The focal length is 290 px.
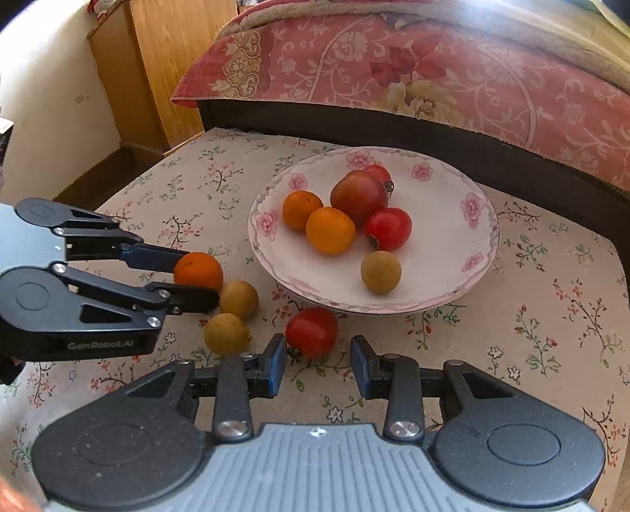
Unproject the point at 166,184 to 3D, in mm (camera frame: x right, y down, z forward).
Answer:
(-188, -112, 323)

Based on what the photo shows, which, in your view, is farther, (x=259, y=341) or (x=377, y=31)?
(x=377, y=31)

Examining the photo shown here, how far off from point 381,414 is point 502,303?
0.372ft

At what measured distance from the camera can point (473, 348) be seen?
158 millimetres

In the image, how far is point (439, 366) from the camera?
0.155 meters

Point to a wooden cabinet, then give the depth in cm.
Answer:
[157, 66], 55.1 cm

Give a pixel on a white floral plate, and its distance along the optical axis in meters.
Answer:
[484,252], 0.167 meters

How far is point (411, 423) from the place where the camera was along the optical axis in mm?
60

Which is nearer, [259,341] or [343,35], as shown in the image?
[259,341]

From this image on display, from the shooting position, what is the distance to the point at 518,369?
0.467 feet

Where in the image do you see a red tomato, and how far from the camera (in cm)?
(311,332), 14.0 cm

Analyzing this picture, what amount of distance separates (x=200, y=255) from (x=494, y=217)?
21.0cm

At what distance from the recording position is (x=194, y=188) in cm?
30.8

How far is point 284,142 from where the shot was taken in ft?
1.155

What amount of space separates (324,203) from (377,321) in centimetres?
11.6

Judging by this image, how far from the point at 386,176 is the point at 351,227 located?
6.8 cm

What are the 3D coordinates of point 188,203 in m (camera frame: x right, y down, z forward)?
(-0.137, -0.076, 0.289)

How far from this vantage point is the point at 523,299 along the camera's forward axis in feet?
0.567

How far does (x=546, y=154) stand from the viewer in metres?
0.195
